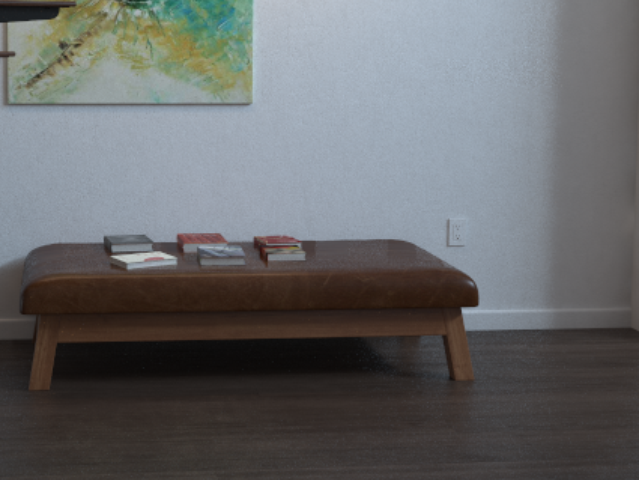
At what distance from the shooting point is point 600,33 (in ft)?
20.6

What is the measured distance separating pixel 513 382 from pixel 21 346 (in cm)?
211

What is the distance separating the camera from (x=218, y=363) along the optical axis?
5.61 metres

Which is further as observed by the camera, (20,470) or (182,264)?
(182,264)

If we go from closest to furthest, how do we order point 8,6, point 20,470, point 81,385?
point 20,470 < point 8,6 < point 81,385

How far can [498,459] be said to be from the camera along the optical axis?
4.43 meters

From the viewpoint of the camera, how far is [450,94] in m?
6.18

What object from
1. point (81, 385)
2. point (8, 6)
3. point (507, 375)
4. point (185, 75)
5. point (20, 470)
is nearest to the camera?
point (20, 470)

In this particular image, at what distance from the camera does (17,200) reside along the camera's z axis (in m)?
5.87

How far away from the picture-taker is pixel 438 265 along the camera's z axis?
17.9 ft

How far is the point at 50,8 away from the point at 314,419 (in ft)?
5.78

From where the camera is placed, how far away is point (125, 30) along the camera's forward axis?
5.84 m

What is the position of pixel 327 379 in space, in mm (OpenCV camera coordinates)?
(26, 557, 5381)

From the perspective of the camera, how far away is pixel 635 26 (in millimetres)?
6301

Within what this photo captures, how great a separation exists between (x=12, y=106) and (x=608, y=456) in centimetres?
294

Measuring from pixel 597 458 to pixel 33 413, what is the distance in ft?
6.44

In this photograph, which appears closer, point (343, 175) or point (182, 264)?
point (182, 264)

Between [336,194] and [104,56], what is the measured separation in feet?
4.04

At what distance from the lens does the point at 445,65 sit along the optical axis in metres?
6.16

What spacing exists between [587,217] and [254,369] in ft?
6.12

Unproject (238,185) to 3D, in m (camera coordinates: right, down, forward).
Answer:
(-0.37, -0.25, 6.05)

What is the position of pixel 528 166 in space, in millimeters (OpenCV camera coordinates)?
(966, -346, 6304)
